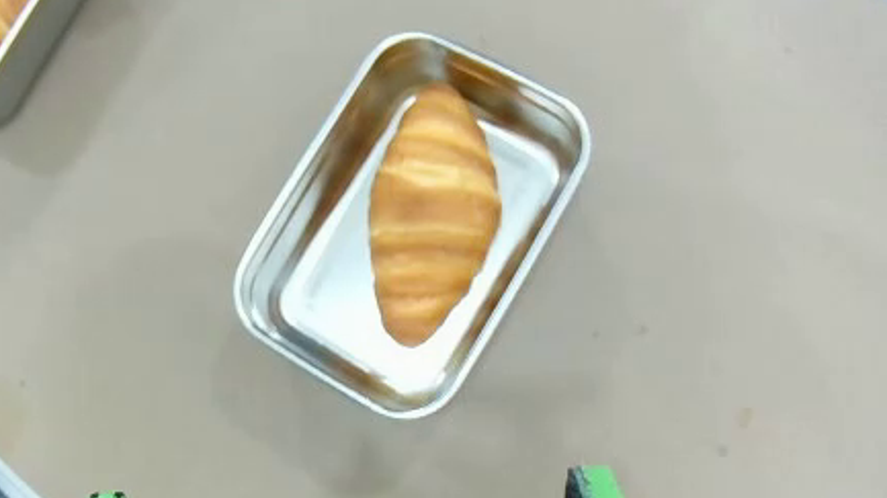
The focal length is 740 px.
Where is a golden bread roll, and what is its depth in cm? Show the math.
Location: (435, 205)
Edge pixels: (383, 324), (472, 120)
Size in pixels = sqrt((472 - 383)^2 + (324 - 120)^2) = 223 px
Physical size: about 12.2 cm
Depth = focal length * physical size / size in pixels = 740 * 12.2 / 223 = 40.5 cm
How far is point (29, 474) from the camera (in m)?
0.455
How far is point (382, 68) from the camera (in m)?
0.383
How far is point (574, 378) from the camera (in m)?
0.398
